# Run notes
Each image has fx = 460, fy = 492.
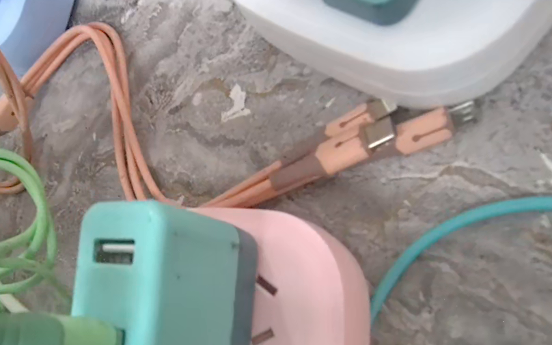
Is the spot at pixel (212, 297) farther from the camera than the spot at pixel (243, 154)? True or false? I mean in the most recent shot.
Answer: false
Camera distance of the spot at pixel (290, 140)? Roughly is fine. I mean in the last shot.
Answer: roughly 173 millimetres
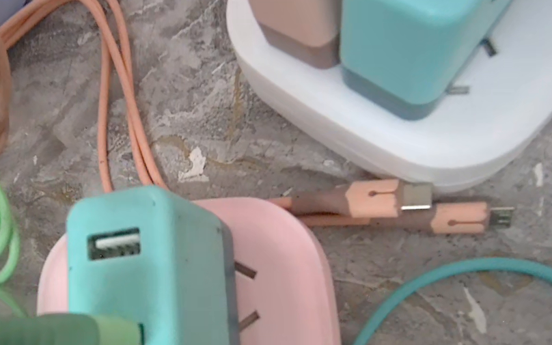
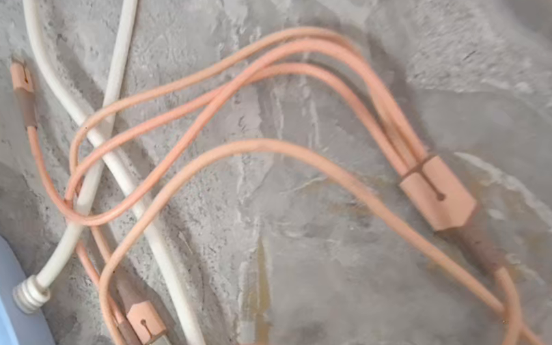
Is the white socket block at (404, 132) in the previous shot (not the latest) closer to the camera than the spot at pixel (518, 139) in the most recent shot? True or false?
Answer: true
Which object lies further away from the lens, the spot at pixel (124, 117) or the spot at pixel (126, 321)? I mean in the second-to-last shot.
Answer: the spot at pixel (124, 117)
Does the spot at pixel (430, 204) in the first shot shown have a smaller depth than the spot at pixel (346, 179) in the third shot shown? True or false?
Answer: true
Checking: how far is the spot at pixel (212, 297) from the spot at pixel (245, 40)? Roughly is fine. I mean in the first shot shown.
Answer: roughly 115 millimetres
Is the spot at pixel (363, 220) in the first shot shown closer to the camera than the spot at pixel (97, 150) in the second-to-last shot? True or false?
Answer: true
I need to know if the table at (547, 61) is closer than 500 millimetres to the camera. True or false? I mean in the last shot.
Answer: true
